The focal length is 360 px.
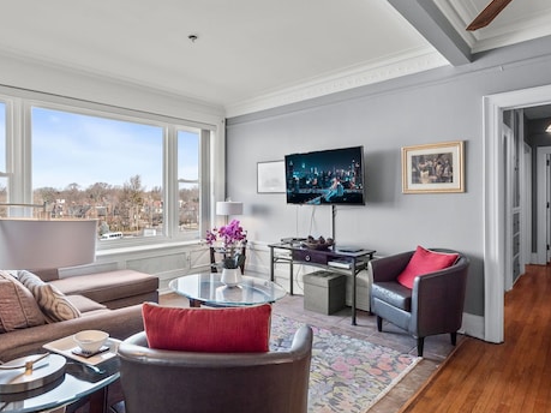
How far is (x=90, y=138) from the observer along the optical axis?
4499mm

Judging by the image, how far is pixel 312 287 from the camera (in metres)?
4.08

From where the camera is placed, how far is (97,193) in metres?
4.53

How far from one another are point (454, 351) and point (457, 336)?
36cm

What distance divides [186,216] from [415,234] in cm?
329

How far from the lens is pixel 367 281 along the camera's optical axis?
4029mm

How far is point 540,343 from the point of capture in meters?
3.16

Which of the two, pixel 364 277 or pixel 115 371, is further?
pixel 364 277

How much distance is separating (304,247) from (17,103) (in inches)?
134

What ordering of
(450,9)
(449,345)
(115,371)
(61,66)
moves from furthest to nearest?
1. (61,66)
2. (449,345)
3. (450,9)
4. (115,371)

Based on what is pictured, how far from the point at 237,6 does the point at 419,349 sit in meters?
3.05

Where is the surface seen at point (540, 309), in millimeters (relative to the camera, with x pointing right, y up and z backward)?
(3014, -1163, -4086)

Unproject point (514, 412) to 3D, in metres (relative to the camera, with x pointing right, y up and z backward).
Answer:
(1.44, -1.24, -2.19)

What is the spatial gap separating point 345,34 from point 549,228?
6.23 m

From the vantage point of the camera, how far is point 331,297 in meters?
3.99

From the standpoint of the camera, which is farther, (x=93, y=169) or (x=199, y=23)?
(x=93, y=169)

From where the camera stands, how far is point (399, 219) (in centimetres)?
385

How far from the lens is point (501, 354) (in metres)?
2.97

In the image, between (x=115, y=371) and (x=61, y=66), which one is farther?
(x=61, y=66)

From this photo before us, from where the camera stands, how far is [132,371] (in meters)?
1.35

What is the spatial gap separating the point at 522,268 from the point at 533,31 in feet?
13.9

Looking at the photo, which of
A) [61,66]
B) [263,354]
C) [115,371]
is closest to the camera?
[263,354]

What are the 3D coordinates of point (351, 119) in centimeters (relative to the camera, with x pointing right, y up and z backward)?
(89, 103, -423)
